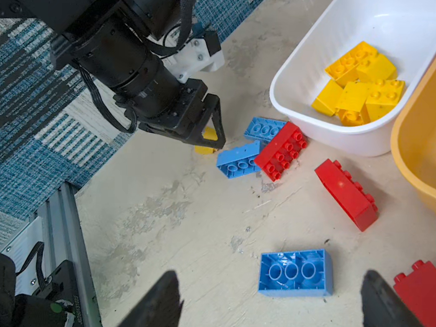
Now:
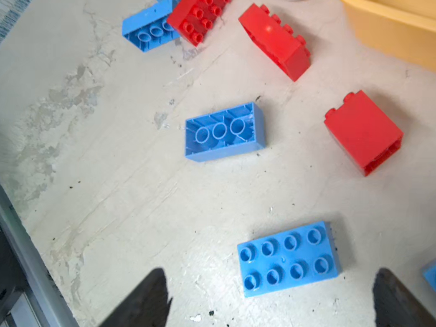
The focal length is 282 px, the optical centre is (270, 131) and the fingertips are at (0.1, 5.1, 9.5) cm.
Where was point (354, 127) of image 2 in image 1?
[424, 299]
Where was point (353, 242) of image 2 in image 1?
out of view
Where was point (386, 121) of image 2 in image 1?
out of view
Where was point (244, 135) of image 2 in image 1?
[314, 280]
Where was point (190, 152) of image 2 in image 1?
[263, 287]
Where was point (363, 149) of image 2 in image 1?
[434, 325]
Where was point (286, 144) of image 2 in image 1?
[353, 295]
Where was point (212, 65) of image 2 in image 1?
[286, 201]
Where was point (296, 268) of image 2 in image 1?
out of view
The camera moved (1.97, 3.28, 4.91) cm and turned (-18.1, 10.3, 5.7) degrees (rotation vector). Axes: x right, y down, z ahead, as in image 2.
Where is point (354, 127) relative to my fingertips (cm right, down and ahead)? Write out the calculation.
Match in image 1: (424, 299)
Lens distortion: small, but non-square pixels can throw off triangulation
Estimated depth ~ 18.3 cm
Right of the camera = (x - centre x) * depth / focal length = (354 - 270) * 18.3 / 282 = 5.5 cm
Down from the camera = (y - centre y) * depth / focal length = (127 - 131) * 18.3 / 282 = -0.3 cm
Offset = (right, down, depth) - fingertips = (5.5, -0.3, 18.3) - (0.1, 5.1, 9.5) = (5.4, -5.4, 8.8) cm
Between the fingers? no
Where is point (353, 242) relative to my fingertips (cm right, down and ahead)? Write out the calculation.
Match in image 1: out of view, so can't triangulate
Estimated depth ~ 19.1 cm
Right of the camera ~ 5.7 cm
Down from the camera ~ 7.0 cm
Offset = (right, down, depth) - fingertips = (5.7, 7.0, 19.1) - (0.1, 5.1, 9.5) = (5.6, 1.9, 9.6) cm
Between the fingers? no
